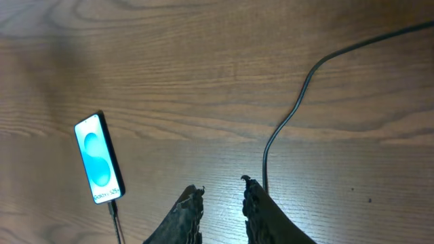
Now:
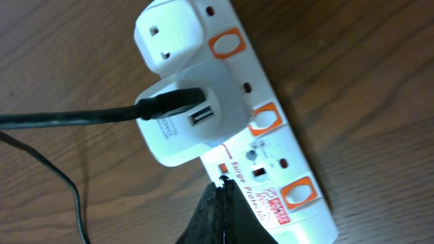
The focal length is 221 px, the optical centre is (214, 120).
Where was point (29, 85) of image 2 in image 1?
[281, 12]
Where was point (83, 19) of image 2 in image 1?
out of view
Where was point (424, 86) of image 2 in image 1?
out of view
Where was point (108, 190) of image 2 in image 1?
[316, 119]
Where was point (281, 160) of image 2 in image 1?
out of view
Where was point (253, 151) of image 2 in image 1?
out of view
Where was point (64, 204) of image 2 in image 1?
[257, 117]
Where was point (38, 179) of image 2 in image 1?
[241, 88]
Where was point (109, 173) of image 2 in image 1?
[326, 105]
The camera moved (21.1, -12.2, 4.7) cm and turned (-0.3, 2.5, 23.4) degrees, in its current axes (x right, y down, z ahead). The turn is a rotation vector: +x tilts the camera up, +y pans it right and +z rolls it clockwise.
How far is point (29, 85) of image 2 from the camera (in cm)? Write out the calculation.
In image 1: (281, 12)
Lens distortion: small
Without the rotation = (281, 12) rotated by (0.3, -2.5, -23.4) degrees = (223, -4)
Shift in x = 223 - 29 = 194 px
Pixels from centre = 223 - 214 = 9 px
Depth = (focal length * move right - pixels from centre * move ahead) / shift = (221 * 21.1 - 9 * 4.7) / 194 = (4663.1 - 42.3) / 194 = 4620.8 / 194 = 23.8 cm
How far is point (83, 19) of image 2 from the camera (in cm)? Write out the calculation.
In image 1: out of view, so can't triangulate
Depth by eye ~ 20.0 cm
